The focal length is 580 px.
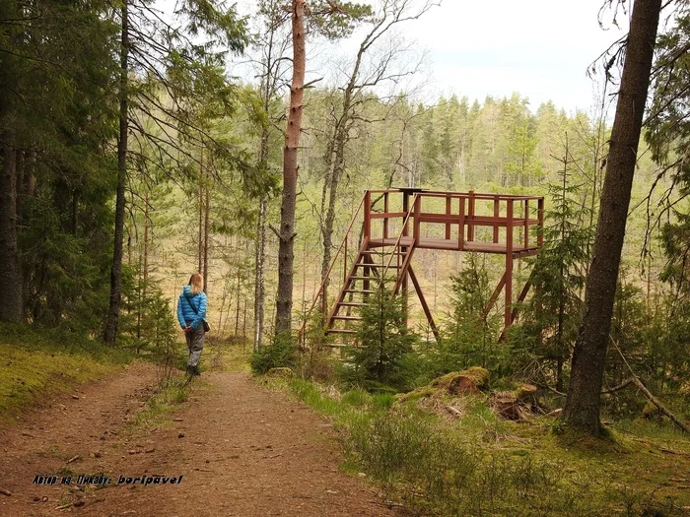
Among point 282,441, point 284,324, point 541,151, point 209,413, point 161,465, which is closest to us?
point 161,465

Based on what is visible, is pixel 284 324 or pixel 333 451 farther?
pixel 284 324

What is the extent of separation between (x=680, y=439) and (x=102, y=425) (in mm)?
6902

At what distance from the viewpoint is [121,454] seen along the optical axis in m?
5.29

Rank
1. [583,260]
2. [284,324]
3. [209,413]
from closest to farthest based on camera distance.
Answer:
1. [209,413]
2. [583,260]
3. [284,324]

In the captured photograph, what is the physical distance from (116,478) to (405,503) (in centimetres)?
223

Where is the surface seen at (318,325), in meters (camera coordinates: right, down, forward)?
(-0.50, 1.27, 10.97)

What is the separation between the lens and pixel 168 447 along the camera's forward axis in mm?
5402

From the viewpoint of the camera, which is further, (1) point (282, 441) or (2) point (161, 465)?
(1) point (282, 441)

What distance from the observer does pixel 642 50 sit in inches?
221

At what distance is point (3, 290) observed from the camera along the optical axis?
1087cm

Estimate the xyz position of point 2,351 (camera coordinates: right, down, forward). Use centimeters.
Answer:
(-501, 135, 845)

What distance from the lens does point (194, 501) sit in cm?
384

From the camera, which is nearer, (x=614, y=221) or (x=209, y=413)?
(x=614, y=221)

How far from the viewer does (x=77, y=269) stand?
12.6m

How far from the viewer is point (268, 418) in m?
6.84

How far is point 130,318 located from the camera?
18203mm

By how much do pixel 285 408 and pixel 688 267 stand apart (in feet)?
23.1

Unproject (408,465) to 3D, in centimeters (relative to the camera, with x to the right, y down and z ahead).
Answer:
(51, 167, 466)

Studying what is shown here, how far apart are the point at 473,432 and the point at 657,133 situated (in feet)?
16.0

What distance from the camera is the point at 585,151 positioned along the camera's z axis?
1314 inches

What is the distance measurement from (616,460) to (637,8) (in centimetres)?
440

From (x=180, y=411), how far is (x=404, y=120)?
19578 mm
